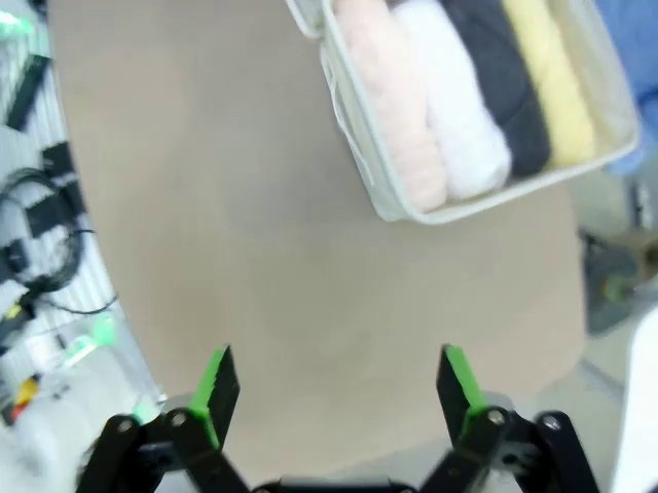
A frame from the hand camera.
<question>please estimate depth for the spot at <145, 84></question>
<answer>37.6 cm</answer>
<question>How far off is the spot at <265, 422> from whoever took this picture?</question>
<answer>46.0 cm</answer>
<question>What's the distance from my viewpoint to the spot at <103, 371>?</question>
<answer>52.0 cm</answer>
<question>Give an estimate of the distance between the spot at <413, 212> and the spot at <265, 422>.</question>
<answer>34.7 cm</answer>
<question>Find the depth of the spot at <294, 165>.</question>
<answer>40.7 cm</answer>
